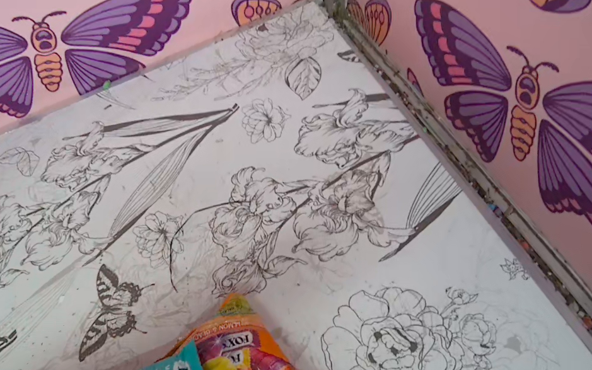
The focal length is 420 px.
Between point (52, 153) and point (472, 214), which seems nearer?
point (472, 214)

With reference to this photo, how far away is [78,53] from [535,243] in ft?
1.910

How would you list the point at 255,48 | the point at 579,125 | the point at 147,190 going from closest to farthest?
the point at 579,125 < the point at 147,190 < the point at 255,48

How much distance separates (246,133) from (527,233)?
12.32 inches

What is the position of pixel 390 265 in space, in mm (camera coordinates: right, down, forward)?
(84, 71, 402)

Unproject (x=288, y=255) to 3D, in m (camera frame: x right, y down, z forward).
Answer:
(-0.010, 0.066, 0.415)

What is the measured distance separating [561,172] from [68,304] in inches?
18.72

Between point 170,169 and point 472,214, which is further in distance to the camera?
point 170,169

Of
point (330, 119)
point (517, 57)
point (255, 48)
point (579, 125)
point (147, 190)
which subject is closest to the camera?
point (579, 125)

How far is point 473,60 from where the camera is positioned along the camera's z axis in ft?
1.500

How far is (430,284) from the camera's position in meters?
0.391

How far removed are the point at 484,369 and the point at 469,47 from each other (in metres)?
0.286

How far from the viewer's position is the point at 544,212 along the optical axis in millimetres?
443

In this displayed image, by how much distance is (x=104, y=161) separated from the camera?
497mm

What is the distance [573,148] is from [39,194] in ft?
1.778

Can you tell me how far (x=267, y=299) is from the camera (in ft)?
1.287

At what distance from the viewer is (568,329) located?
1.193 feet

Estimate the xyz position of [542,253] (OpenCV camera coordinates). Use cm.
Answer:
(24.0, 6.5, 45.1)

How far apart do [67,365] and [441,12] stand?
49.7 centimetres

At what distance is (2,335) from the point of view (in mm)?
387

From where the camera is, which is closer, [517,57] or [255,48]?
[517,57]

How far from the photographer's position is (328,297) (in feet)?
1.280

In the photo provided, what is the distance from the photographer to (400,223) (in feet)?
1.396
